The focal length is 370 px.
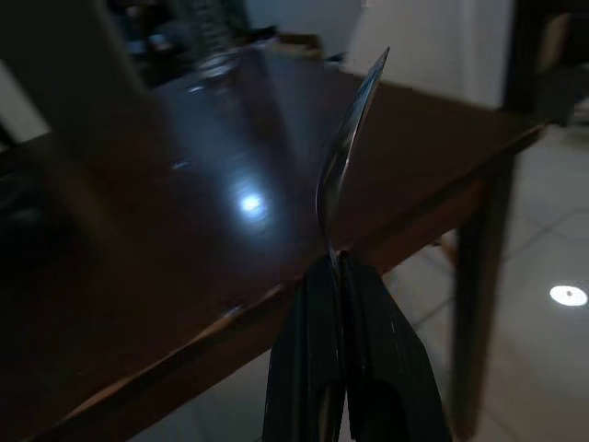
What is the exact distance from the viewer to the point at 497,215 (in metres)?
0.38

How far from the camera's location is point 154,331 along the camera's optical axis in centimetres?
25.9

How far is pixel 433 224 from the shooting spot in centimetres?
33.3

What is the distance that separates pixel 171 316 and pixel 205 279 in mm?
37

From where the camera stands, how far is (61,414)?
229 mm

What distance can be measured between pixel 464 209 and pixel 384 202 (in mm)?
95

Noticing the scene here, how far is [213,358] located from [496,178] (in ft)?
0.94

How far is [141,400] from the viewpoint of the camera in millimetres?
252

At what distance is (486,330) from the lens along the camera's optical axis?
528 millimetres

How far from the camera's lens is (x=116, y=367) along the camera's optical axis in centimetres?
24.4

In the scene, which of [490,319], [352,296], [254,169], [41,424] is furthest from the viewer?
[490,319]

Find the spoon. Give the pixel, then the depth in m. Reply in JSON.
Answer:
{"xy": [345, 157], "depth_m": 0.103}

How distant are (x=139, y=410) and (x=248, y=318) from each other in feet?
0.32

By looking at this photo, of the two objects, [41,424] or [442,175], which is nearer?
[41,424]

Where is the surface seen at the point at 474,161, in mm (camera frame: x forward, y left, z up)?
(317, -152, 47)

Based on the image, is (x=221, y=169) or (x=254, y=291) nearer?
(x=254, y=291)

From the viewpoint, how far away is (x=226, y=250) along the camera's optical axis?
12.11 inches

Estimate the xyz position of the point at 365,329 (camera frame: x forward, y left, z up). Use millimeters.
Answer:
(75, -14, -22)
